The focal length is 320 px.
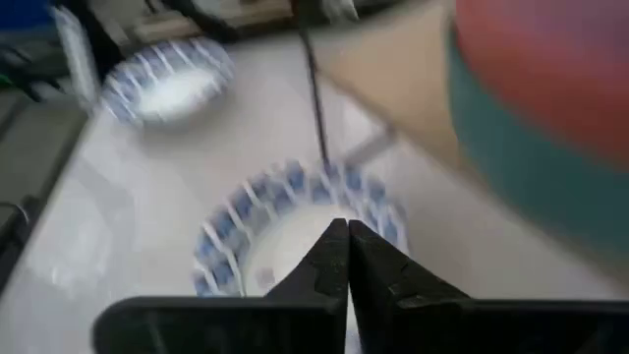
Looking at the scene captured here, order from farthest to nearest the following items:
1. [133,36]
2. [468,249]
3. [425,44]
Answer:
[133,36]
[468,249]
[425,44]

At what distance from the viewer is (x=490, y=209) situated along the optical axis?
0.314 metres

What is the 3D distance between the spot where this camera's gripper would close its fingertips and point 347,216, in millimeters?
209

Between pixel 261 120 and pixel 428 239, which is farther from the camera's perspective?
pixel 261 120

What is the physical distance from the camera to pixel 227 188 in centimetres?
37.2

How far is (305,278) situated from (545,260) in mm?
299

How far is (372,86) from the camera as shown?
21.5 centimetres

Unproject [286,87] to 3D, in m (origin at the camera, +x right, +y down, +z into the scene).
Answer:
(-0.051, -0.139, 0.480)

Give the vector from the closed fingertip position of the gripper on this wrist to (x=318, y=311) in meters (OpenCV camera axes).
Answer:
(-0.011, -0.004, -0.075)

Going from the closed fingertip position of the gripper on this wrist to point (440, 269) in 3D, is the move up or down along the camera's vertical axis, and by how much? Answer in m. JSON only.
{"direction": "down", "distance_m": 0.062}

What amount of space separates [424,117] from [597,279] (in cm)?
22.1

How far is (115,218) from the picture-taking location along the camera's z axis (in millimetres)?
368

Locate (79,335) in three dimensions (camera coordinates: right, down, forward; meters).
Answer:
(-0.222, 0.144, 0.288)

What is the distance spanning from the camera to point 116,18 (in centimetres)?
62.9

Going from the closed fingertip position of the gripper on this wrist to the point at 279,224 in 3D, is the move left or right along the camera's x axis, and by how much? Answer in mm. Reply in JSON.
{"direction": "left", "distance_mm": 51}

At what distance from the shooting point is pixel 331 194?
0.322m

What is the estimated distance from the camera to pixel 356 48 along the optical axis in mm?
246

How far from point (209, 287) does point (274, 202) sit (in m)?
0.105

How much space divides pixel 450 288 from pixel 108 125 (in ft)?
1.837

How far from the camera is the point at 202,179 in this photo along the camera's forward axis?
0.387m

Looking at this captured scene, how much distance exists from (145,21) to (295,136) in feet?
1.725

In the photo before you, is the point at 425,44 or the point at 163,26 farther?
the point at 163,26

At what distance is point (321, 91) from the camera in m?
0.464

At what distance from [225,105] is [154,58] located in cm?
16.2

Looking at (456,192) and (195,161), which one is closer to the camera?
(456,192)

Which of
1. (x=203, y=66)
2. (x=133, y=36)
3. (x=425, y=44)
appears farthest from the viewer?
(x=133, y=36)

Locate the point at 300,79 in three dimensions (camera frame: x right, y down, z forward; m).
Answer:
(-0.030, -0.153, 0.487)
